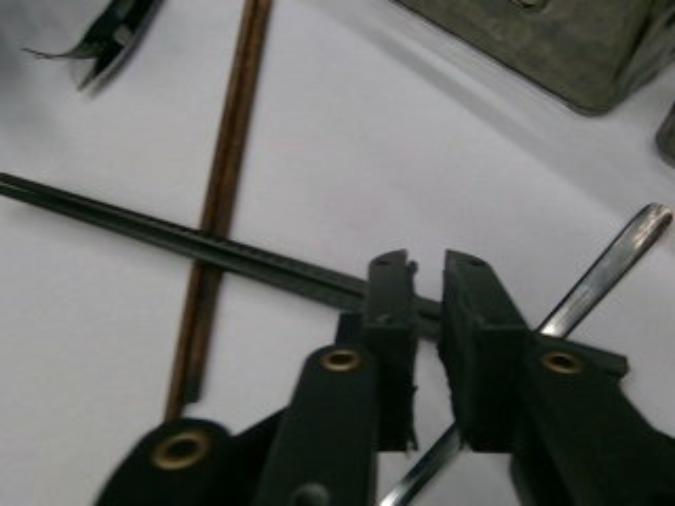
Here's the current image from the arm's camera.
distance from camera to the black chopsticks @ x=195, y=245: 171 mm
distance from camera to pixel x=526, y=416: 61 mm
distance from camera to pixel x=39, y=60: 269 mm
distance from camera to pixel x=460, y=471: 119 mm
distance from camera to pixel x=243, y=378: 146 mm
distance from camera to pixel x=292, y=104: 210 mm
